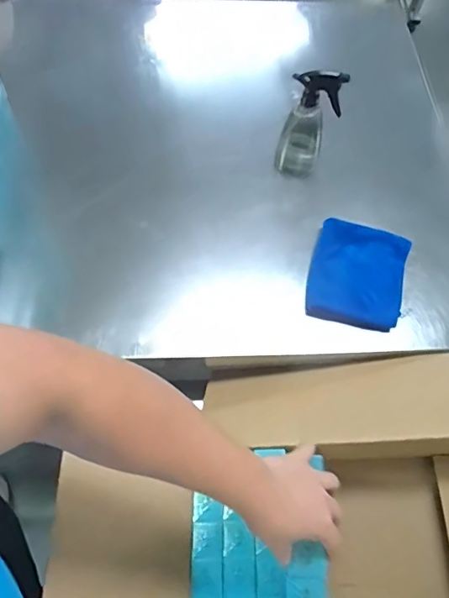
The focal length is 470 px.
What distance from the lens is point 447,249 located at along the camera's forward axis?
37.75 inches

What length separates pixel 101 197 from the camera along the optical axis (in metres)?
0.87

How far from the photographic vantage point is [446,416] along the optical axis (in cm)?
63.2

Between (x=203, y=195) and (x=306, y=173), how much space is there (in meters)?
0.21

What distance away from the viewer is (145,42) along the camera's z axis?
1.08m

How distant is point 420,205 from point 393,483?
580mm

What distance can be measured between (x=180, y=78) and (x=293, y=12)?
310mm

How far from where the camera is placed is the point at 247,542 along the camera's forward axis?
23.93 inches

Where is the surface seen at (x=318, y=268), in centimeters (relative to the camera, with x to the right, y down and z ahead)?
(15.7, -5.1, 78.6)

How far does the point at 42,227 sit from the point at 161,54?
1.792 feet

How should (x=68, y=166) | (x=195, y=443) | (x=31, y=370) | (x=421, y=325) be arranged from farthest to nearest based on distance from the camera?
(x=68, y=166)
(x=421, y=325)
(x=195, y=443)
(x=31, y=370)

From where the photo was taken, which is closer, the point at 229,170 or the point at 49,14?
the point at 229,170

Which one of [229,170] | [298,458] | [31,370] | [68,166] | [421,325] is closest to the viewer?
[31,370]

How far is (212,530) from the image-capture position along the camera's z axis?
623mm

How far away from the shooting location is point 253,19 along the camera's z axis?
112.1 centimetres

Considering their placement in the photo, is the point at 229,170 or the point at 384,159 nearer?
the point at 229,170

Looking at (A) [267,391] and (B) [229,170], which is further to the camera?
(B) [229,170]

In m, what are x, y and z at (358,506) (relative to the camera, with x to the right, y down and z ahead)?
(0.209, 0.325, 0.732)

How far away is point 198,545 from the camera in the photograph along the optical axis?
621 millimetres

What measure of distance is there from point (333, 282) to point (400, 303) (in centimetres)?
11.7

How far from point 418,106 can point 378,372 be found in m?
0.84

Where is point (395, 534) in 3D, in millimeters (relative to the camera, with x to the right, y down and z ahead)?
(254, 350, 697)

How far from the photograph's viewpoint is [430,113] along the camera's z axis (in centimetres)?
125.5
